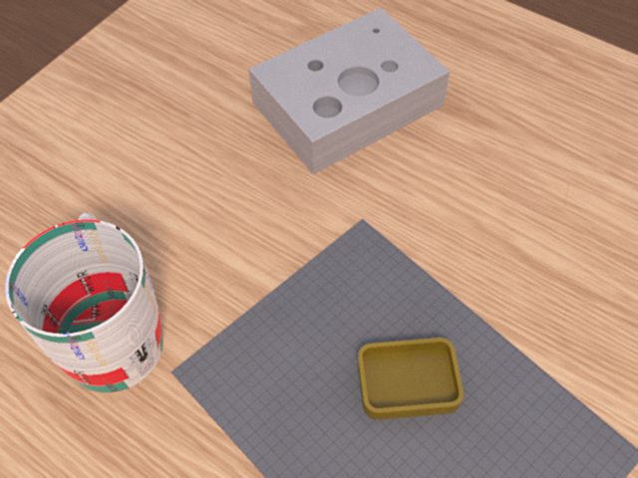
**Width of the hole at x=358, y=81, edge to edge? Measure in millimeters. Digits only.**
39

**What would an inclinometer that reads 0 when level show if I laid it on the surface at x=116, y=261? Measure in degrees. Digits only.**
87

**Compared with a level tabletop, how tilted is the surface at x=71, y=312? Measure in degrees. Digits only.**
84

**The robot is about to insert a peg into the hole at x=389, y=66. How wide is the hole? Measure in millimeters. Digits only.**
17

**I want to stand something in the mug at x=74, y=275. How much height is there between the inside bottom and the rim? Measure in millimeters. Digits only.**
106

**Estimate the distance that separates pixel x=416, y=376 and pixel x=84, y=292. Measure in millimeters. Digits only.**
273

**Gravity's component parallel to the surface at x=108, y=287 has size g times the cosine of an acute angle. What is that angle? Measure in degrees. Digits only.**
6

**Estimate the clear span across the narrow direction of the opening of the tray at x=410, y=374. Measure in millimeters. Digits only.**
50

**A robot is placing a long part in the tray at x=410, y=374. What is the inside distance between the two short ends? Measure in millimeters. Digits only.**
69

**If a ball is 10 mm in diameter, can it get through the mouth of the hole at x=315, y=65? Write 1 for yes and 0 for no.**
1

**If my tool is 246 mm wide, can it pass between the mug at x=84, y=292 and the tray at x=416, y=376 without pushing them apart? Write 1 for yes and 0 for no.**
0

